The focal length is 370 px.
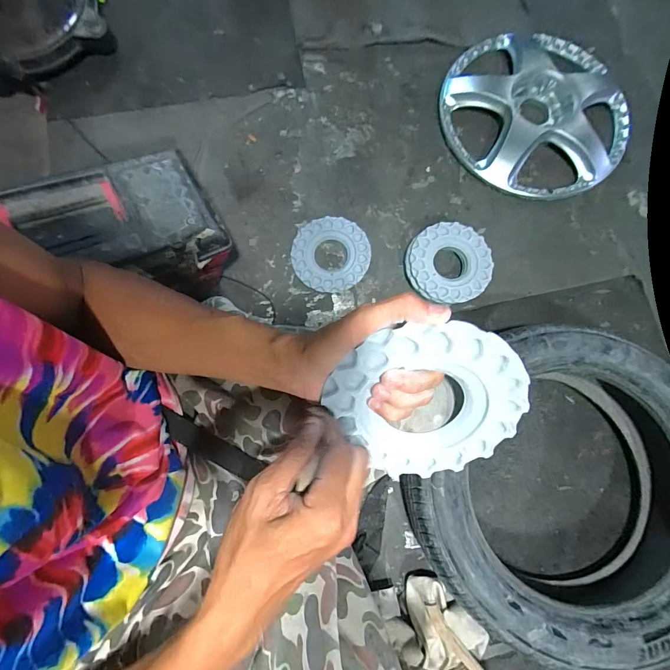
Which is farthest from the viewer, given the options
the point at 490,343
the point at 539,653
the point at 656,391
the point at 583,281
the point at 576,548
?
the point at 583,281

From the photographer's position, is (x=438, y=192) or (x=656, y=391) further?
(x=438, y=192)

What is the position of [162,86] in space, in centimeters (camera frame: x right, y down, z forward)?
(-41.8, -60.2, 90.5)

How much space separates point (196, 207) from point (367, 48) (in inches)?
25.86

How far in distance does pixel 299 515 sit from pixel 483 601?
455 mm

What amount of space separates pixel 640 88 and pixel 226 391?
3.929ft

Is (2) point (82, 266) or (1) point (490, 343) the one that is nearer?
(1) point (490, 343)

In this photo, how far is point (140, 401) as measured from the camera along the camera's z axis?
0.35 metres

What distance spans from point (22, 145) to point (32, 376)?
3.166ft

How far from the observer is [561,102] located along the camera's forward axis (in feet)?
2.80

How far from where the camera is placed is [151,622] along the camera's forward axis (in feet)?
1.10

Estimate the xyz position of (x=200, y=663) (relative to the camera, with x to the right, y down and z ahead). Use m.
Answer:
(-0.083, 0.203, 0.231)

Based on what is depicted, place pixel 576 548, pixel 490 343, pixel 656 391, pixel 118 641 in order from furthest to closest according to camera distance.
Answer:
1. pixel 576 548
2. pixel 656 391
3. pixel 118 641
4. pixel 490 343

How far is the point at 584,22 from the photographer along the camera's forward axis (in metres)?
0.93

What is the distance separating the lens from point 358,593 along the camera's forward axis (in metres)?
0.39

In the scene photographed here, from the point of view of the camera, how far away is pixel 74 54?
2.900 ft

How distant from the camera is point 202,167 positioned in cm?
85.4

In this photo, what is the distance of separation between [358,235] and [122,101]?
26.83 inches

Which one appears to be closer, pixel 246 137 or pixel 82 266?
pixel 82 266

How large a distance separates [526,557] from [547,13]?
1.24m

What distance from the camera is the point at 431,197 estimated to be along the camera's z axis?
2.764 ft

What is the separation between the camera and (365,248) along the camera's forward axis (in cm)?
79.9

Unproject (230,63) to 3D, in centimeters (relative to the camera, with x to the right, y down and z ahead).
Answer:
(-28.0, -73.2, 100.7)
